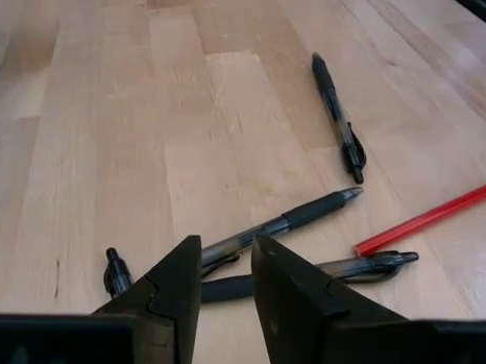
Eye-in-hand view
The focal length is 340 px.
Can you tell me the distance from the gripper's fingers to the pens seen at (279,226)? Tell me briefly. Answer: Roughly 8.8 centimetres.
